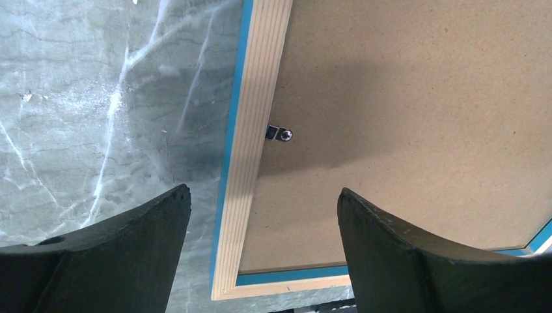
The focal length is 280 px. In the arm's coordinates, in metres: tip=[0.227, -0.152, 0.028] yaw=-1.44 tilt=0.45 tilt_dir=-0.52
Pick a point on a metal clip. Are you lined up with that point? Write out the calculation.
Metal clip: at (280, 134)
Spot straight below the gripper: (257, 176)
Error right in the picture ~ 0.014 m
Error up in the picture ~ 0.024 m
Picture right, in the arm's axes = (cos(yaw), sin(yaw)) = (cos(-1.44), sin(-1.44)) = (0.130, -0.991)
Picture up, in the arm's axes = (-sin(yaw), cos(yaw)) = (0.991, 0.130)
Move = error right * picture right + error up * picture up = 0.014 * (0.130, -0.991) + 0.024 * (0.991, 0.130) = (0.026, -0.011) m
Goal = tip + move = (0.227, -0.152) + (0.026, -0.011) = (0.253, -0.163) m
Distance to move = sqrt(0.026**2 + (-0.011)**2) = 0.028 m
Lined up (within 0.02 m)? 0.028 >= 0.02, so no
